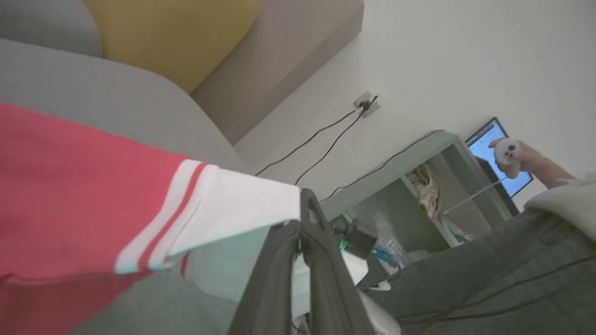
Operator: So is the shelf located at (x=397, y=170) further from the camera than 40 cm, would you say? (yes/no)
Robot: Yes.
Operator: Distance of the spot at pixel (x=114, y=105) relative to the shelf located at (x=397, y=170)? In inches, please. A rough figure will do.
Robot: 32 in.
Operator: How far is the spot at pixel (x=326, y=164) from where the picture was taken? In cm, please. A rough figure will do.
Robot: 107 cm.
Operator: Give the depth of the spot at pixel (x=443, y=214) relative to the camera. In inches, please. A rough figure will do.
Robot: 40 in.
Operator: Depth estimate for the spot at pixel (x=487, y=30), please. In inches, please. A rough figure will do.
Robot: 33 in.
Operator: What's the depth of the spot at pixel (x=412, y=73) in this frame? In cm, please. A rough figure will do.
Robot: 92 cm.
